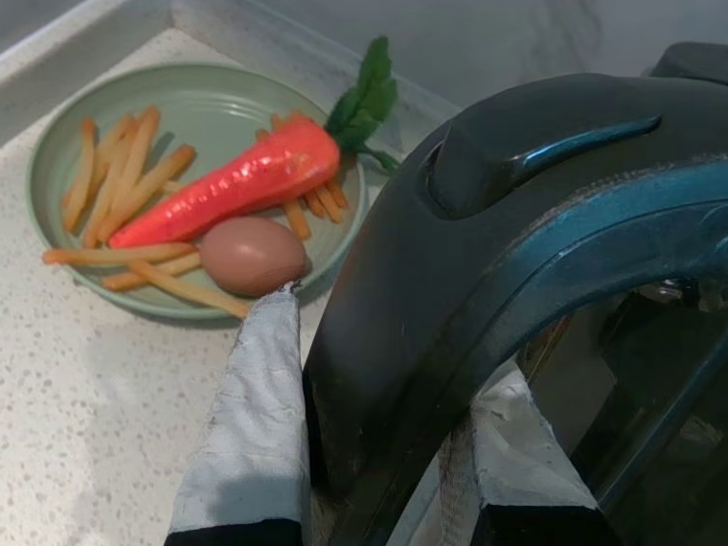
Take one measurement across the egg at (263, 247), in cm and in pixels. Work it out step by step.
Real size ≈ 5.2 cm
Endpoints: (210, 275), (293, 233)
Size in the image = sqrt((293 - 210)^2 + (275 - 233)^2) = 93 px
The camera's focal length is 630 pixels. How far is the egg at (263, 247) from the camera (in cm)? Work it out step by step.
Depth = focal length * real size / size in the image = 630 * 5.2 / 93 = 35.2 cm
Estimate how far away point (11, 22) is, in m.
0.379
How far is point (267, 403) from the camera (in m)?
0.100
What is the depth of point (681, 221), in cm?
9.3
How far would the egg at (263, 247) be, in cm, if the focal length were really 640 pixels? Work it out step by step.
Depth = focal length * real size / size in the image = 640 * 5.2 / 93 = 35.8 cm
